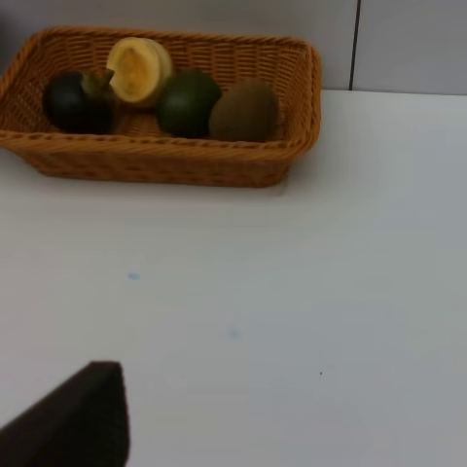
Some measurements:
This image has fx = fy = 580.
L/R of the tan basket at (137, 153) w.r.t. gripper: Left
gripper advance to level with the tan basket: 373 mm
